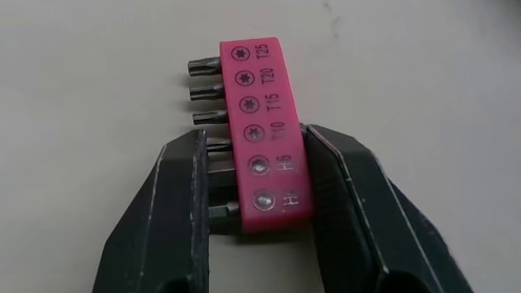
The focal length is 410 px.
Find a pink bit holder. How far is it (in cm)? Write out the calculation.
Location: (256, 81)
Endpoints: (230, 138), (300, 129)
Size in the image = sqrt((300 - 230)**2 + (138 - 129)**2) = 71 px
Real size ~ 1.6 cm
Depth = focal length * real size / size in the image = 410 * 1.6 / 71 = 9.2 cm
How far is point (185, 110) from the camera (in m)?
0.101
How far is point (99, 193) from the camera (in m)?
0.093
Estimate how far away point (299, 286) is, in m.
0.083
